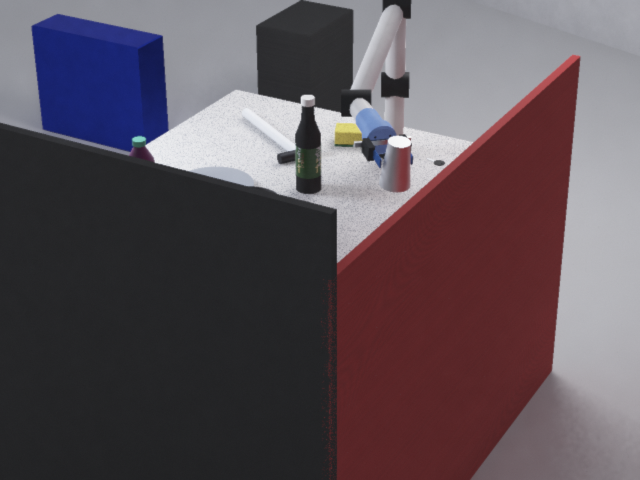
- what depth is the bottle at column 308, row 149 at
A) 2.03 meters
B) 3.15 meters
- B)
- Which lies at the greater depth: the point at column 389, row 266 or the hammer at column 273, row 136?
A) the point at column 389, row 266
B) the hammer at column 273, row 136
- B)
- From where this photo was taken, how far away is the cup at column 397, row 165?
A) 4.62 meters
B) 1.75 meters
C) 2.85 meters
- C)
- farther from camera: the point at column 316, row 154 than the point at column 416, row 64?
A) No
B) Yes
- A)
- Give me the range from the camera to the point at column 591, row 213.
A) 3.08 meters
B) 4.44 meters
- B)
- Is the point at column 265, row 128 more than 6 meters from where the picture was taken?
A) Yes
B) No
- B)
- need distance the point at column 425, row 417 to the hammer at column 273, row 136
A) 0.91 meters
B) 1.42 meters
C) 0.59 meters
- A)
